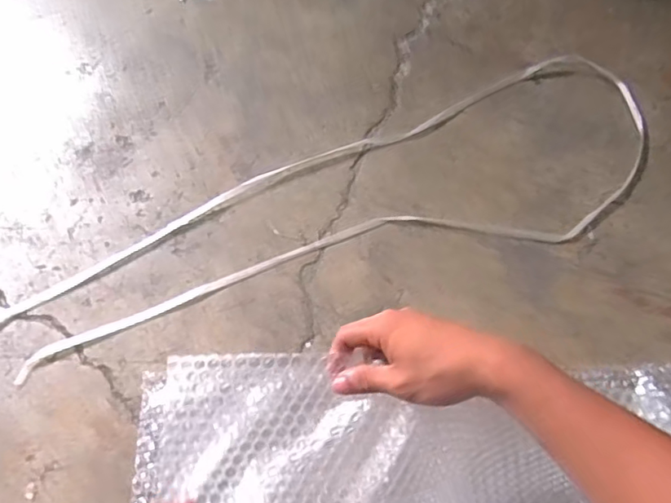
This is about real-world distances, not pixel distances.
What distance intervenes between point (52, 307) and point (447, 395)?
52.1 cm

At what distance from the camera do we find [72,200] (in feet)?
2.512

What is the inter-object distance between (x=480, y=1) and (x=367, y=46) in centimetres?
21.2

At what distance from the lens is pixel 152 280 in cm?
70.5

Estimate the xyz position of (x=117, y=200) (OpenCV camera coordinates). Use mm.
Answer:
(-300, -70, 763)

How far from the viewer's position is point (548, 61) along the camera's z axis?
83.6cm

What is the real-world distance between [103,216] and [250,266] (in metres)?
0.222

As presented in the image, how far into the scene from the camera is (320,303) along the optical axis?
683 millimetres

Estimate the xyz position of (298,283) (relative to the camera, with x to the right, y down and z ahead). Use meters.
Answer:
(-0.046, 0.040, 0.695)

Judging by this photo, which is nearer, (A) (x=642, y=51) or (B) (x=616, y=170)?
(B) (x=616, y=170)

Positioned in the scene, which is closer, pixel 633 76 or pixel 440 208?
pixel 440 208

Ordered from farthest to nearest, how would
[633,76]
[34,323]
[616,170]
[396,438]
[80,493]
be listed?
[633,76] > [616,170] > [34,323] > [80,493] > [396,438]

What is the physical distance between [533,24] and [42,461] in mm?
924

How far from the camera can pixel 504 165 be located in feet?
2.510

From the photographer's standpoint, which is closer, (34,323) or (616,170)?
(34,323)

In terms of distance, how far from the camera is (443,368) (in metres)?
0.406

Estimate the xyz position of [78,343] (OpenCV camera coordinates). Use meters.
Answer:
(-0.311, 0.111, 0.672)

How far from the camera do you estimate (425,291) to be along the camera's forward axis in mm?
686

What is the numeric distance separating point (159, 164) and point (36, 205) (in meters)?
0.175

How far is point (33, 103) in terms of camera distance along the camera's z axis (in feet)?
2.808

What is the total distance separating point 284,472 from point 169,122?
0.566 m

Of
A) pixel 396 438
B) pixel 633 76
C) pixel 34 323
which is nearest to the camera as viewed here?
pixel 396 438

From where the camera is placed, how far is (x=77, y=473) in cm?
60.3
